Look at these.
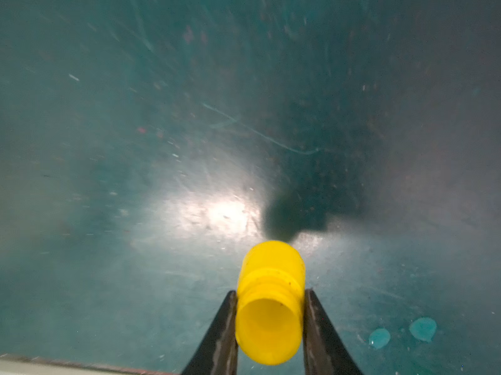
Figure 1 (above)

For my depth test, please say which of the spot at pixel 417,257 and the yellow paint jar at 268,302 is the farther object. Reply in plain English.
Of the spot at pixel 417,257 and the yellow paint jar at 268,302, the one farther from the camera is the spot at pixel 417,257.
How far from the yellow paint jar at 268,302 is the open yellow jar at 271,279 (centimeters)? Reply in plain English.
A straight line from the open yellow jar at 271,279 to the yellow paint jar at 268,302 would be 0.8 cm long.
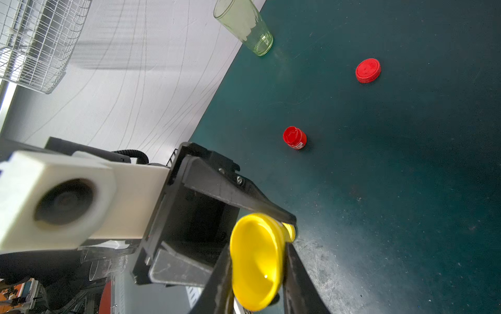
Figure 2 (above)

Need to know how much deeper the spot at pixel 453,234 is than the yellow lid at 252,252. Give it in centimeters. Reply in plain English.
Depth-wise, the spot at pixel 453,234 exceeds the yellow lid at 252,252 by 9.9 cm.
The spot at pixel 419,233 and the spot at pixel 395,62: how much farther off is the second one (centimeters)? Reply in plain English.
From the viewpoint, the spot at pixel 395,62 is farther than the spot at pixel 419,233 by approximately 6.5 cm.
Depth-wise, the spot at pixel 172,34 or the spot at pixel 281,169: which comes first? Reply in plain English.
Between the spot at pixel 172,34 and the spot at pixel 281,169, the lens is nearest to the spot at pixel 281,169.
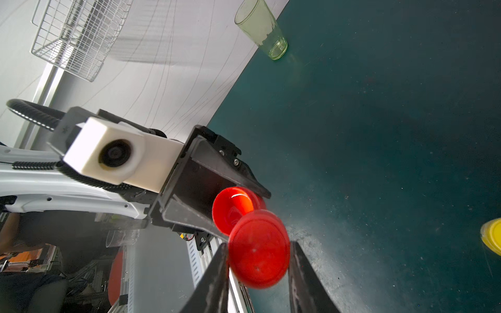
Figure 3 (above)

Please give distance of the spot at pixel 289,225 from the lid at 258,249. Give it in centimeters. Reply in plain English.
Straight-line distance, the spot at pixel 289,225 to the lid at 258,249: 26.3 cm.
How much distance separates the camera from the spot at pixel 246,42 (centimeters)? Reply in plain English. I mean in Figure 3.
From the lens, the spot at pixel 246,42 is about 58.8 cm away.
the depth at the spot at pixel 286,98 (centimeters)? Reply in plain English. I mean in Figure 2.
The estimated depth of the spot at pixel 286,98 from the camera is 38.3 cm.
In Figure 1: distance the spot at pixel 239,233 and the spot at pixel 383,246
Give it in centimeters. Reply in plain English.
The spot at pixel 239,233 and the spot at pixel 383,246 are 8.7 cm apart.
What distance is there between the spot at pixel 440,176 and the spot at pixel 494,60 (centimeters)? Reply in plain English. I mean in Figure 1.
The segment joining the spot at pixel 440,176 and the spot at pixel 494,60 has a length of 5.2 cm.
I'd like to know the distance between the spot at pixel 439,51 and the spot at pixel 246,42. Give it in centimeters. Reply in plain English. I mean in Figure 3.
The straight-line distance between the spot at pixel 439,51 and the spot at pixel 246,42 is 48.7 cm.
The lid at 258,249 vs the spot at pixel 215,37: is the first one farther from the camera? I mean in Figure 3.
no
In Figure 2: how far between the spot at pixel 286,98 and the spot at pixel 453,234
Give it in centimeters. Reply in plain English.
A string stretched from the spot at pixel 286,98 to the spot at pixel 453,234 would measure 30.8 cm.
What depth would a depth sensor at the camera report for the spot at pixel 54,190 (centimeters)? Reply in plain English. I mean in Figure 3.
The camera is separated from the spot at pixel 54,190 by 29.8 cm.
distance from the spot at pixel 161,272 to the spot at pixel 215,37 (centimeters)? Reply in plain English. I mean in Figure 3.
Taking depth into account, the spot at pixel 161,272 and the spot at pixel 215,37 are 69.9 cm apart.
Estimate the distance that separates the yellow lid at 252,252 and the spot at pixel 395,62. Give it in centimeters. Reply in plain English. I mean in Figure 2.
The distance of the yellow lid at 252,252 from the spot at pixel 395,62 is about 32.8 cm.
